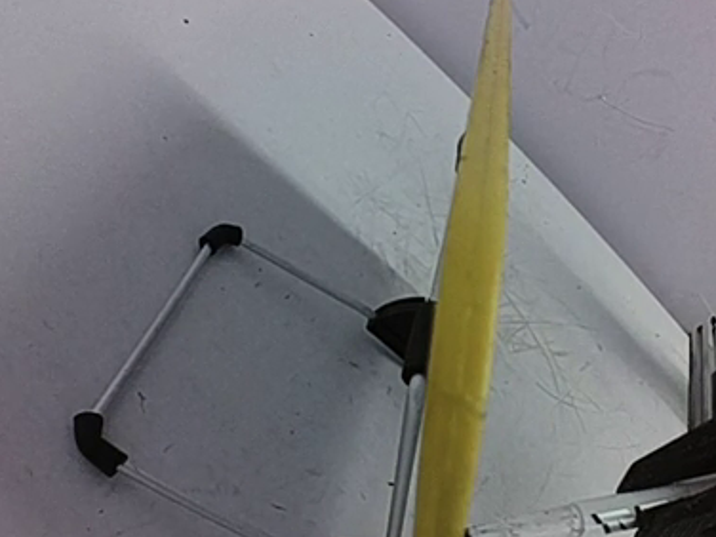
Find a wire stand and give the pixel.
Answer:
[153,347]

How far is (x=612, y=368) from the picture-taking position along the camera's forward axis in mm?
525

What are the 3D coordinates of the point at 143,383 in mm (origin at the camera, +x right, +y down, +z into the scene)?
(-89, 47, 257)

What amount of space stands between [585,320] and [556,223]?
14.5 cm

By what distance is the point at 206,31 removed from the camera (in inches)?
18.43

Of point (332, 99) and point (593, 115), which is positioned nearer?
point (332, 99)

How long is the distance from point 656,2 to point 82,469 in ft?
2.359

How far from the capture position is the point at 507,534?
0.145m

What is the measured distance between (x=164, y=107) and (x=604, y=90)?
531mm

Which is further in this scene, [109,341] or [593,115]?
[593,115]

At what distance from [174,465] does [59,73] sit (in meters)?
0.235

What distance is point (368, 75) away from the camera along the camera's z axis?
1.976 feet

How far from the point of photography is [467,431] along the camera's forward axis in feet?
0.207

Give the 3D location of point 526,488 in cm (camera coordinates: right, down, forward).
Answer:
(9.8, 13.1, 35.9)

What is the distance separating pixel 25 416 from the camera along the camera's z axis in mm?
215

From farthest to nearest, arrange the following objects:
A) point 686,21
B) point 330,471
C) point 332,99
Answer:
point 686,21, point 332,99, point 330,471

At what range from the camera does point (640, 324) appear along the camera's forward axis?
2.060ft

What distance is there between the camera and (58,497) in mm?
204
